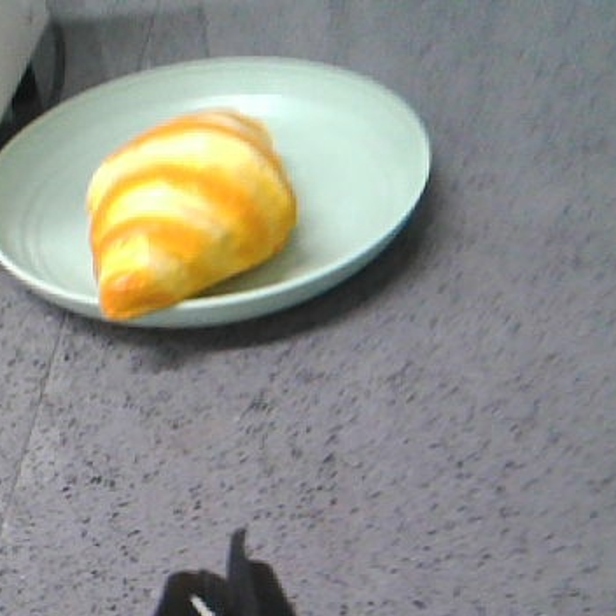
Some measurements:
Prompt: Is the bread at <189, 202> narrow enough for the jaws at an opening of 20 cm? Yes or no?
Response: yes

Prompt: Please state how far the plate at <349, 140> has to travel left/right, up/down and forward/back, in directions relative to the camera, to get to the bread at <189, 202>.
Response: left by 7.2 cm / down by 5.0 cm / back by 9.7 cm

